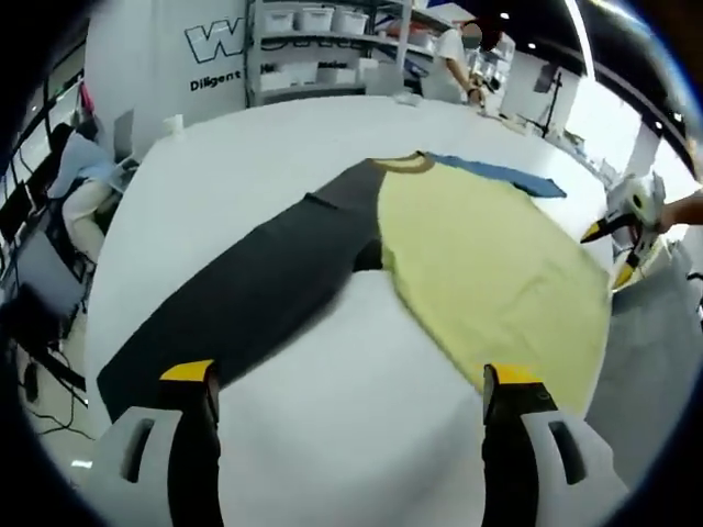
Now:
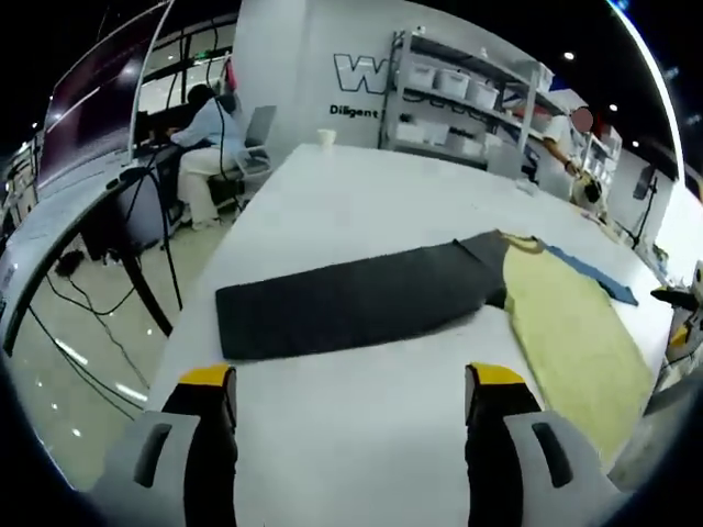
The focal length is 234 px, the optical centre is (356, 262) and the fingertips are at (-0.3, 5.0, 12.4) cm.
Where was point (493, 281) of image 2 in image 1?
[363, 232]
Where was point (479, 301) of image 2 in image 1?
[344, 270]
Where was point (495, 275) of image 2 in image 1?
[366, 221]
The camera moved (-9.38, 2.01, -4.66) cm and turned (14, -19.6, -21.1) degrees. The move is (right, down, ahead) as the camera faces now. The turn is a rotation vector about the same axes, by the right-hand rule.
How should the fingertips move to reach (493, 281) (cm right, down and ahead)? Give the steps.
Match in image 1: (363, 232)
Lens distortion: too large to triangulate
Estimated depth: about 25.8 cm
Right of the camera: about 17.4 cm
Down from the camera: about 2.4 cm
Offset = (right, down, depth) - fingertips = (17.4, 2.4, 25.8) - (-0.3, 5.0, 12.4) = (17.7, -2.6, 13.4) cm
Between the fingers? no
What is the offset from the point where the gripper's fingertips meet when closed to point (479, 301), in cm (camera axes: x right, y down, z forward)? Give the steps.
Match in image 1: (344, 270)
Lens distortion: too large to triangulate
Estimated depth: about 22.7 cm
Right of the camera: about 13.5 cm
Down from the camera: about 4.2 cm
Offset = (right, down, depth) - fingertips = (13.5, 4.2, 22.7) - (-0.3, 5.0, 12.4) = (13.8, -0.8, 10.3) cm
Between the fingers? no
